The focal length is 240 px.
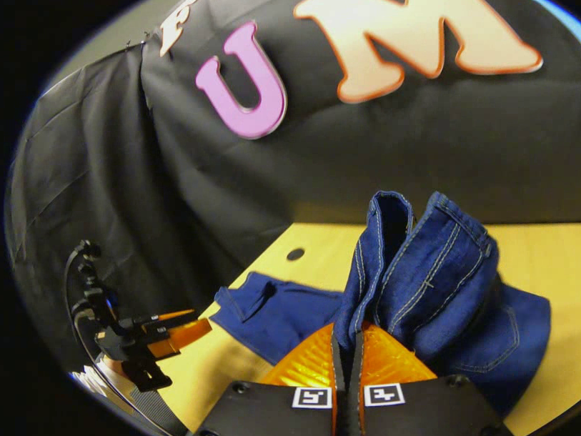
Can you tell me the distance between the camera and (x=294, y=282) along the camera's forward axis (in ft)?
1.620

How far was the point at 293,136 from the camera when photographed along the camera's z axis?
487 mm

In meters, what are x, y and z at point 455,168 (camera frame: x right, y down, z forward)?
(0.284, -0.105, 0.319)

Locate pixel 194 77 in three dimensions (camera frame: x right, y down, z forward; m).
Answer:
(-0.335, -0.480, 0.541)

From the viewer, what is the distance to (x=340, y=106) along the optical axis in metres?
0.385

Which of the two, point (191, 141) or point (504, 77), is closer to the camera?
point (504, 77)

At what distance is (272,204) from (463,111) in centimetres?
55.7

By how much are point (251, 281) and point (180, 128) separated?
63.4 cm

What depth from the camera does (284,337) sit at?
37.2 cm

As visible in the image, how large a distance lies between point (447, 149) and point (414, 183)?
0.342 feet

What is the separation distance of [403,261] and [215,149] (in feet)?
2.255

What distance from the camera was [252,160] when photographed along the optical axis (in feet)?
2.005

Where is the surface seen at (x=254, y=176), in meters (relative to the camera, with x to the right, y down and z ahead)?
(-0.109, -0.132, 0.649)

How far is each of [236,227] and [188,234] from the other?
257mm

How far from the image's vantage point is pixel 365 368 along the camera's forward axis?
0.075 m

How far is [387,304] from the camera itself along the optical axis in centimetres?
11.4

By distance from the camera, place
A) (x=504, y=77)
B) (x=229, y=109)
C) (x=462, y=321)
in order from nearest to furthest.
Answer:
(x=462, y=321) < (x=504, y=77) < (x=229, y=109)

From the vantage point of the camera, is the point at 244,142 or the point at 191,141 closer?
the point at 244,142

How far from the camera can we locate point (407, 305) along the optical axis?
10.5 cm

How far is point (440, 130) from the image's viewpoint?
298 millimetres

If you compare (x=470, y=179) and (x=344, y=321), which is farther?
(x=470, y=179)

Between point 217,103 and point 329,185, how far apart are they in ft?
1.370

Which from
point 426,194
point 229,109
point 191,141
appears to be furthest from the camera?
point 191,141
